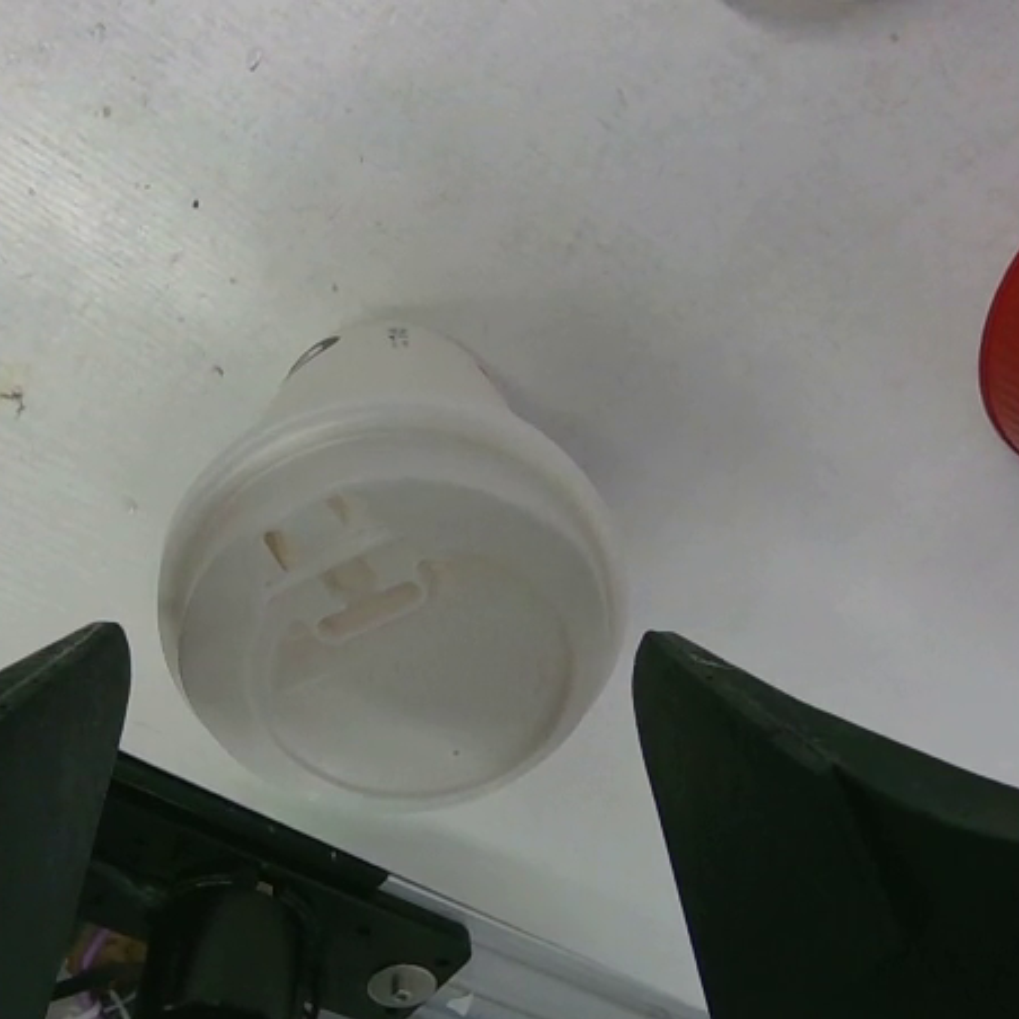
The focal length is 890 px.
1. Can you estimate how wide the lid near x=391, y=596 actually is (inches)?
3.2 inches
